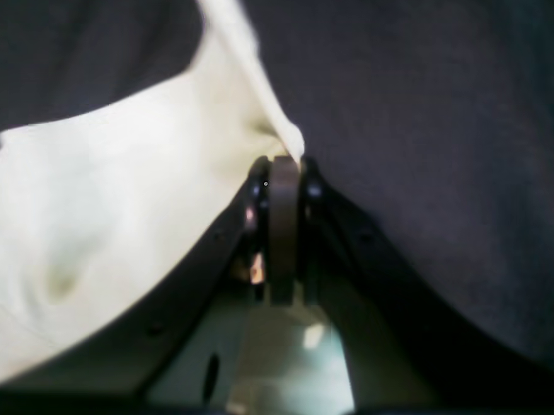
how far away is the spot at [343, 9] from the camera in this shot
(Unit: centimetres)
Close to 13.3 centimetres.
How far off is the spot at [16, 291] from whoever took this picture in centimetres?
Its depth is about 14.7 centimetres.
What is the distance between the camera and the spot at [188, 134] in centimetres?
The depth is 14.2 centimetres.
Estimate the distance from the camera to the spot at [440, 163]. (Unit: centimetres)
Looks like 12.9 centimetres.
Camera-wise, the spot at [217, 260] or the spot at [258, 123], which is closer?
The spot at [217, 260], I think.
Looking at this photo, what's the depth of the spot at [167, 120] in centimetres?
Roughly 14.7 centimetres.
